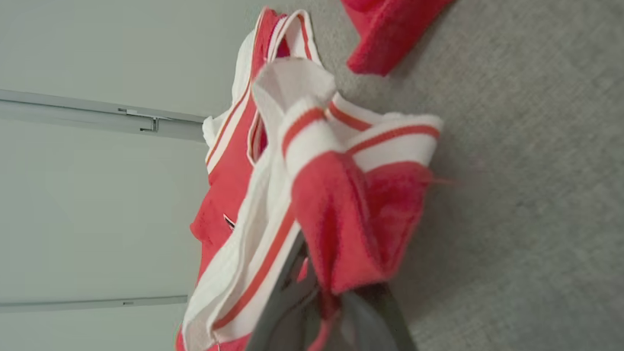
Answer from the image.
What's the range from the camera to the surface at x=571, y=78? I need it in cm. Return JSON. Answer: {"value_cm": 8.2}
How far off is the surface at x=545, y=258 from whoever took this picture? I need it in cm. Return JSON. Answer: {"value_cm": 8.6}
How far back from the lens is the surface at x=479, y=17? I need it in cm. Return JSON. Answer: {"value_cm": 10.2}
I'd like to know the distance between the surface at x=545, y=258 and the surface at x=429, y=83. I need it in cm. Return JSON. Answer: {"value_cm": 6.0}
